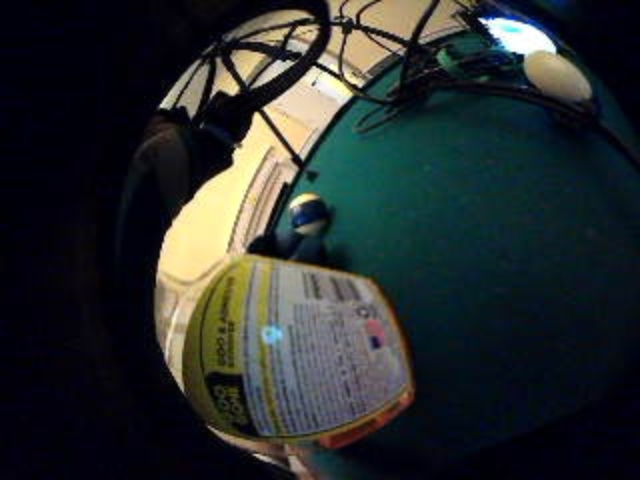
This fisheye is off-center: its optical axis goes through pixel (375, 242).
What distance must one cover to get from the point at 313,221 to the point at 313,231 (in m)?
0.015

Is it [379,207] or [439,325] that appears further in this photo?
[379,207]

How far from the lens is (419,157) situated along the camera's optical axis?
0.135 m

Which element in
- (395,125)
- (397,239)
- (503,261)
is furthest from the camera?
(395,125)

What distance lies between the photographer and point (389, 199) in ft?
0.481

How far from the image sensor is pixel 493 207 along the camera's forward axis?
73 millimetres

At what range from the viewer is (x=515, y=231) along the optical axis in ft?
0.198

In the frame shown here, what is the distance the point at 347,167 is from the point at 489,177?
0.813 feet

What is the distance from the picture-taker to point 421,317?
0.083 meters

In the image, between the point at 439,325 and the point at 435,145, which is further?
the point at 435,145

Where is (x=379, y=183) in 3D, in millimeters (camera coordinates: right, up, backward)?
(4, 64, -170)

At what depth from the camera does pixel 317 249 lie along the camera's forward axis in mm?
153

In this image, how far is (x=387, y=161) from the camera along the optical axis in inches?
6.88

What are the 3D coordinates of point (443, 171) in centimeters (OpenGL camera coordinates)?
(5.1, 5.3, -10.9)

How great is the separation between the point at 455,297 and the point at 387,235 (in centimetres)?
7.4

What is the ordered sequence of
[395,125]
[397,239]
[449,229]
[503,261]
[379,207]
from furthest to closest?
[395,125], [379,207], [397,239], [449,229], [503,261]

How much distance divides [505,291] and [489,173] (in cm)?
6.9

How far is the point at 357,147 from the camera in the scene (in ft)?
0.922

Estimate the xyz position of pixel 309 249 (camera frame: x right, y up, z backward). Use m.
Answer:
(-0.064, -0.007, -0.151)

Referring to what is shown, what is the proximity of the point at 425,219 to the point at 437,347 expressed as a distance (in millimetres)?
80

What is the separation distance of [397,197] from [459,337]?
11.6cm

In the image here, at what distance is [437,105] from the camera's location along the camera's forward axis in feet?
0.466
